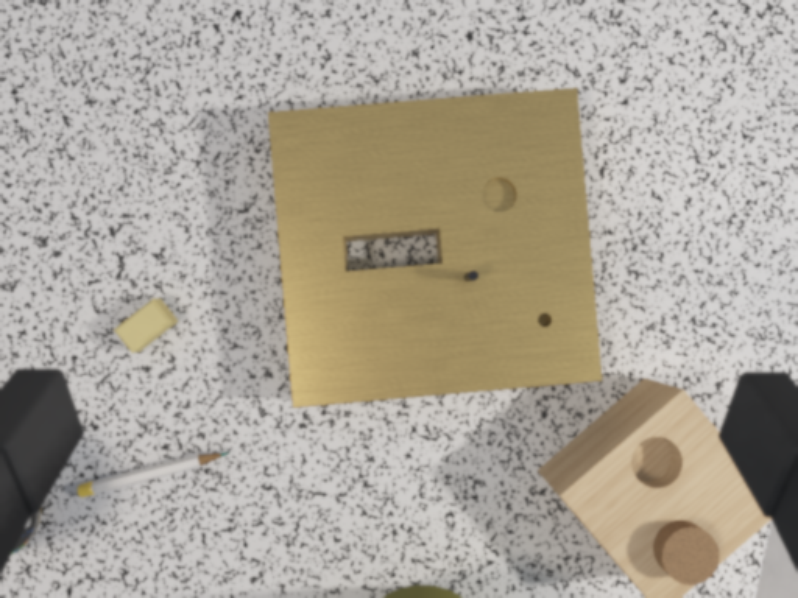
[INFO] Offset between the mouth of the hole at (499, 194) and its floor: 0.5 centimeters
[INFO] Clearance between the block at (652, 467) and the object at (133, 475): 17.5 centimeters
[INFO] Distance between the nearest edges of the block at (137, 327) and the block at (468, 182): 6.4 centimeters
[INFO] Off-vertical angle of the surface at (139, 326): 89 degrees
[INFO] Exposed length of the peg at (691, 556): 1.1 centimeters
